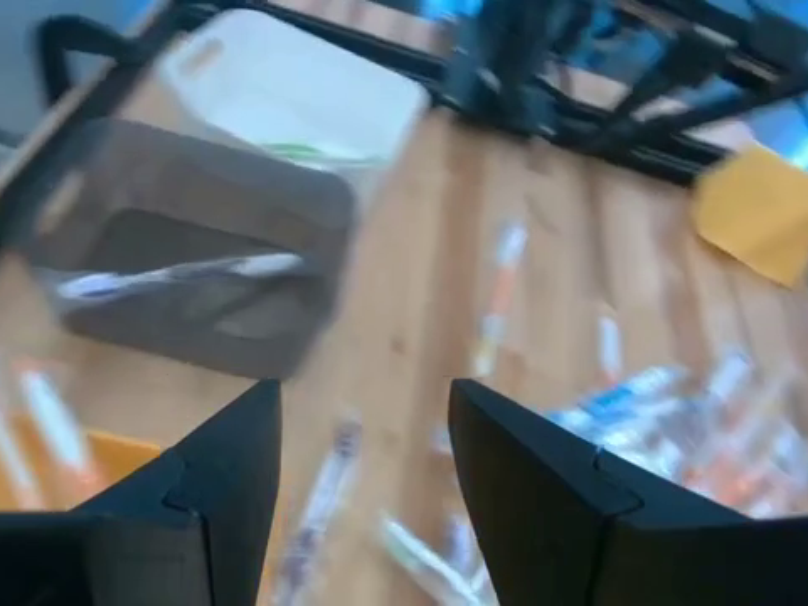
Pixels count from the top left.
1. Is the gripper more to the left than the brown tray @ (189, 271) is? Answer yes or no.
No.
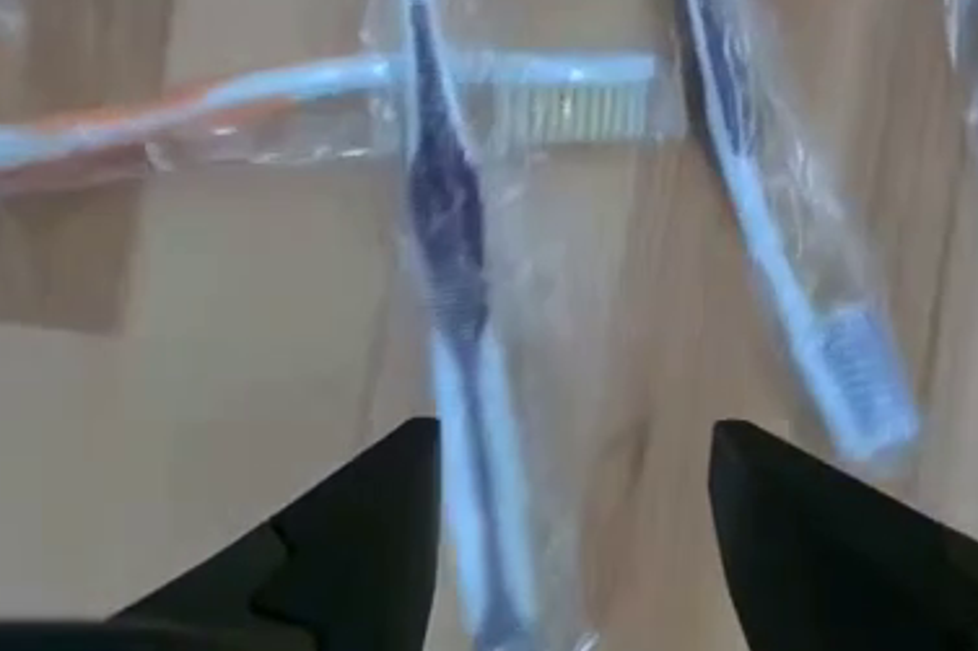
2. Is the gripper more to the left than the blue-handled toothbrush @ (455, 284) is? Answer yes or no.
No.
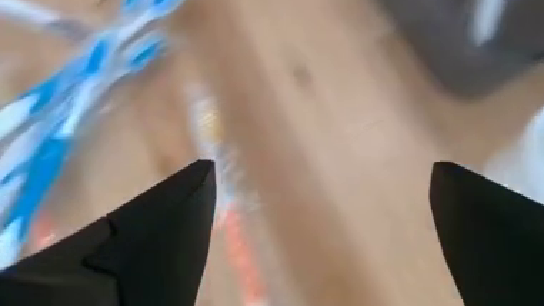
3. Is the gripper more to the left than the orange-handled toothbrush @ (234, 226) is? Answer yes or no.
No.
